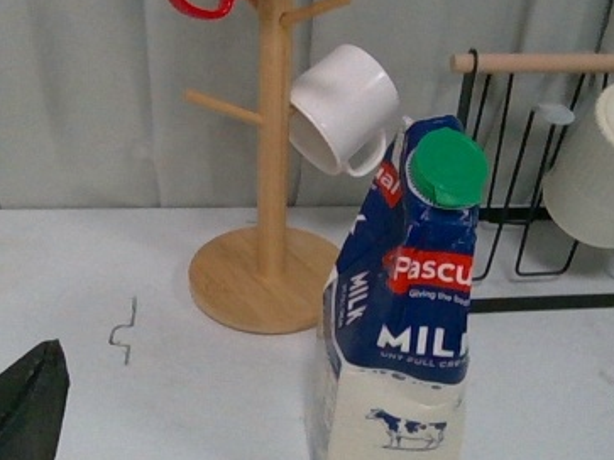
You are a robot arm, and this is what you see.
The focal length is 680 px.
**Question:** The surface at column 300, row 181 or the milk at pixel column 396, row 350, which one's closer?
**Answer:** milk at pixel column 396, row 350

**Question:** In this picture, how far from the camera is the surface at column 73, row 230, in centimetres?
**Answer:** 58.0

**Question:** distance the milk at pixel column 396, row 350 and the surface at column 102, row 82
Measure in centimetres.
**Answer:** 34.5

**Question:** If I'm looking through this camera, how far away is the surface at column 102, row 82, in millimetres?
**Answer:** 517

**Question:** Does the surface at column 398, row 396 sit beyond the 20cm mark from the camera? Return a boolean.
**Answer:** True

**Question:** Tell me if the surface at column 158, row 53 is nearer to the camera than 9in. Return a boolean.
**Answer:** False

